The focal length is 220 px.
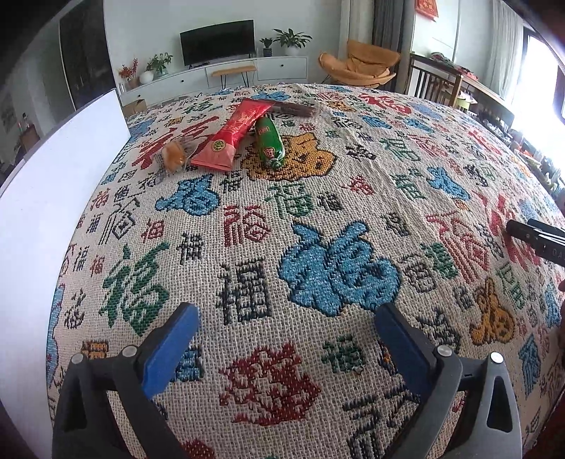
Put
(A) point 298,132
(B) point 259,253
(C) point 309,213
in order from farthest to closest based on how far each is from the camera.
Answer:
(A) point 298,132, (C) point 309,213, (B) point 259,253

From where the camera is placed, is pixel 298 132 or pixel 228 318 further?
pixel 298 132

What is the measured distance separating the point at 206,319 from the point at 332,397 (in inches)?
3.14

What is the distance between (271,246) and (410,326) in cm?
9.5

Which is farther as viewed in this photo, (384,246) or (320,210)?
(320,210)

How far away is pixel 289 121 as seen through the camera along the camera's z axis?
25.9cm

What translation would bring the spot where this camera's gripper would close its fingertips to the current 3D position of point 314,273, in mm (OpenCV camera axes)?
(18, -17, -1)

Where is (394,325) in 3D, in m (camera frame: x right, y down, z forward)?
(0.050, 0.038, 0.086)

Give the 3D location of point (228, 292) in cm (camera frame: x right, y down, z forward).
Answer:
(-3.3, 2.9, 12.2)

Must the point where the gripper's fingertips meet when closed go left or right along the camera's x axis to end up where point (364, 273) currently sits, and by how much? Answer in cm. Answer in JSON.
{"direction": "right", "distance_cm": 4.9}

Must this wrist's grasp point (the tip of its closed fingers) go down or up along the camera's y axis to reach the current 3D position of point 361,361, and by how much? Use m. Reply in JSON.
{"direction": "down", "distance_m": 0.027}

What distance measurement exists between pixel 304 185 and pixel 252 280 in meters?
0.093

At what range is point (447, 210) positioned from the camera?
0.526 feet

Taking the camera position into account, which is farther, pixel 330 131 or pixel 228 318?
pixel 330 131

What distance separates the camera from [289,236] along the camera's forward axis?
0.145m

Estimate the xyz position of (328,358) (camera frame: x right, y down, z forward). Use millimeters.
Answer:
(22, 59, 99)

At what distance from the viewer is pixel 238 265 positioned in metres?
0.133

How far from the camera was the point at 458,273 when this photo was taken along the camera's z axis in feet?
0.397

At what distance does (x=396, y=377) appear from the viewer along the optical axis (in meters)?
0.089

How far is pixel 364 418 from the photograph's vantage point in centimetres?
7.8

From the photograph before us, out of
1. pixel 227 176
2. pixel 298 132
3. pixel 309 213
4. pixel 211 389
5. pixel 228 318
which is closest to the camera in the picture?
pixel 211 389

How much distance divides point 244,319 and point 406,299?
0.096 m

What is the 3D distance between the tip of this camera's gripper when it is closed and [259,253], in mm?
33

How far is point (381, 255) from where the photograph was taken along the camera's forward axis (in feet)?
0.442

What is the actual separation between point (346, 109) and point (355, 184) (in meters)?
0.210

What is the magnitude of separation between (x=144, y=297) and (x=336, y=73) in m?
1.984

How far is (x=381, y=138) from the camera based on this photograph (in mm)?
238
